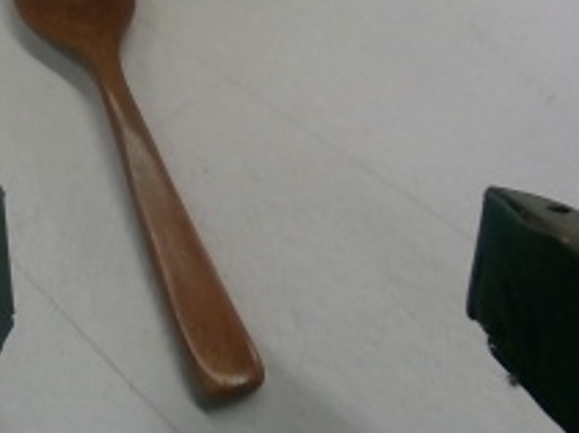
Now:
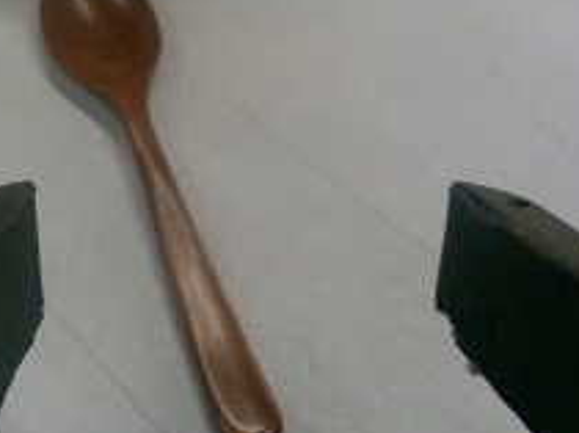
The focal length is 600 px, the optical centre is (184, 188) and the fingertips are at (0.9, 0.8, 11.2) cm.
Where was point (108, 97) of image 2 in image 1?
[81, 57]
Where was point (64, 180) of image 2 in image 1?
[32, 136]
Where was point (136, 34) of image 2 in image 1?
out of view
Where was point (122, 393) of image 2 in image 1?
[89, 345]
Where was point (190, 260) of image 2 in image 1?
[164, 214]
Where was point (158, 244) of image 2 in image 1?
[131, 198]
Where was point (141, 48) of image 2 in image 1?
[115, 10]
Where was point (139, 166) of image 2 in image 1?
[111, 122]
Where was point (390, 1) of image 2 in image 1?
out of view
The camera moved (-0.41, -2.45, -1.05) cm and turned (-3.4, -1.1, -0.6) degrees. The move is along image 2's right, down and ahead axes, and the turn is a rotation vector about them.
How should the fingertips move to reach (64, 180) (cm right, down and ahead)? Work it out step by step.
In image 1: (32, 136)
Lens distortion: small
With the camera's turn undone = (32, 136) rotated by (3.4, 1.1, 0.6) degrees = (44, 99)
Parallax in y = 99 − 180 = -81 px
Pixels from centre = 99 − 188 = -89 px
Depth = (focal length × move down − pixels from centre × move ahead) / parallax = (600 × (-2.45) − (-89) × (-1.05)) / (-81) = (-1470 − 93.45) / (-81) = -1563.45 / (-81) = 19.3 cm
Right of the camera = (x − centre x) × depth / focal length = (64 − 184) × 19.3 / 600 = -3.9 cm
Down from the camera = (y − centre y) × depth / focal length = (180 − 188) × 19.3 / 600 = -0.3 cm
Offset = (right, down, depth) − fingertips = (-3.9, -0.3, 19.3) − (0.9, 0.8, 11.2) = (-4.8, -1.1, 8.1) cm
Between the fingers? no
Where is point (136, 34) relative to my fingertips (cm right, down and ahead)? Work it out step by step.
In image 1: out of view, so can't triangulate
Depth ≈ 20.9 cm
Right of the camera = (x − centre x) × depth / focal length = (136 − 184) × 20.9 / 600 = -1.7 cm
Down from the camera = (y − centre y) × depth / focal length = (34 − 188) × 20.9 / 600 = -5.4 cm
Offset = (right, down, depth) − fingertips = (-1.7, -5.4, 20.9) − (0.9, 0.8, 11.2) = (-2.6, -6.2, 9.7) cm
Between the fingers? no
